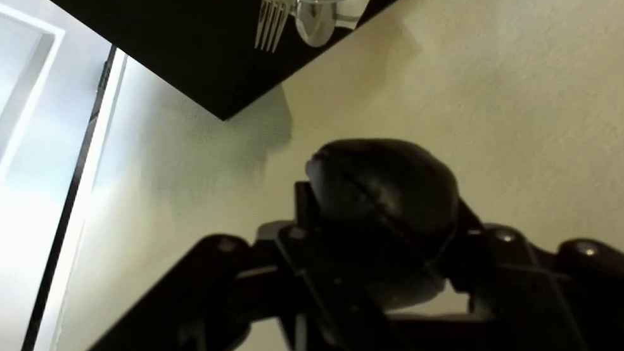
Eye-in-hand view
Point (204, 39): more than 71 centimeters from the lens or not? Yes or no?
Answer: No.
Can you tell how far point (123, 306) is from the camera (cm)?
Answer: About 62.0 centimeters from the camera.
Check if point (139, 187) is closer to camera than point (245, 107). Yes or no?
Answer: No.
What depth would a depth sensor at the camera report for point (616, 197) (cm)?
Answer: It's 29.8 centimeters away.
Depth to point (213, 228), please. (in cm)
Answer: 56.6 centimeters, roughly.
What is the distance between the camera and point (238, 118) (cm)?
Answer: Close to 63.8 centimeters.
